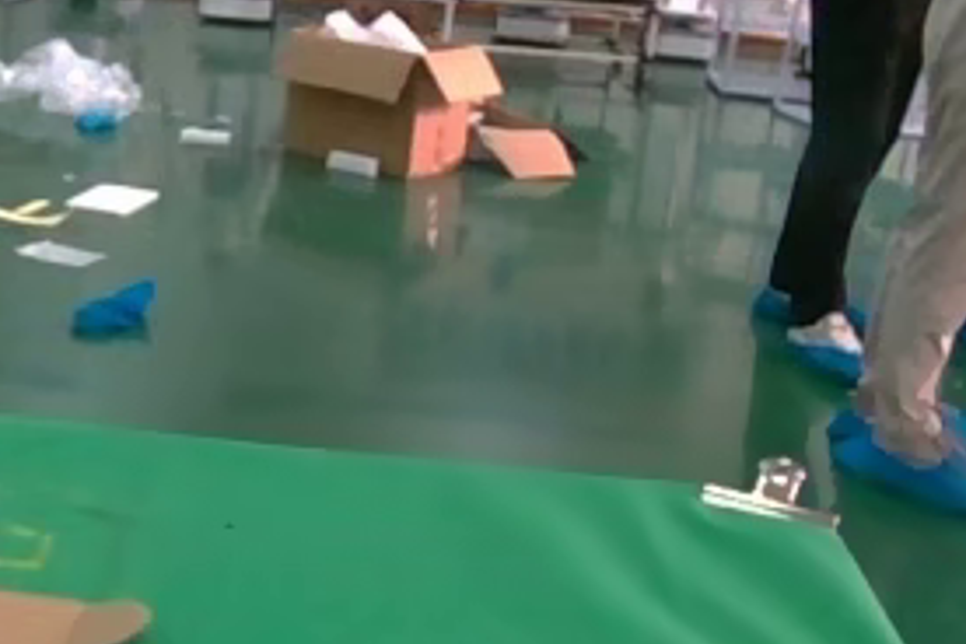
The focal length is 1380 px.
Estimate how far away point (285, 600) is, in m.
0.646
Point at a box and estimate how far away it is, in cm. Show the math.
Location: (362, 99)
Endpoints: (288, 95), (469, 115)
Size in pixels = sqrt((469 - 288)^2 + (115 - 95)^2) = 182 px
True size: about 59.3 cm
Distance = focal length * true size / size in pixels = 1380 * 59.3 / 182 = 449.6 cm
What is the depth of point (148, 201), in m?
3.930
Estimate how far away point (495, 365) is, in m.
3.059
